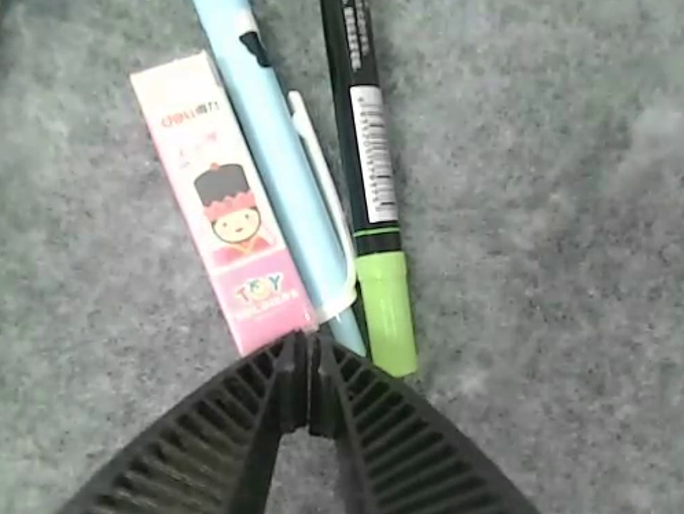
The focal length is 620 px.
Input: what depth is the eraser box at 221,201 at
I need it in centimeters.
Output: It's 12.1 centimeters away.
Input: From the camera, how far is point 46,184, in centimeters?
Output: 13.2 centimeters.
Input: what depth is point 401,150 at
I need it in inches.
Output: Looks like 5.5 inches.
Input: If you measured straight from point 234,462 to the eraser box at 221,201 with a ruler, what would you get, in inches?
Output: I get 2.0 inches.
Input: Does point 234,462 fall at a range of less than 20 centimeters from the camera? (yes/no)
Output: yes
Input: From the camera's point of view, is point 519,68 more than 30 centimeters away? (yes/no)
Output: no
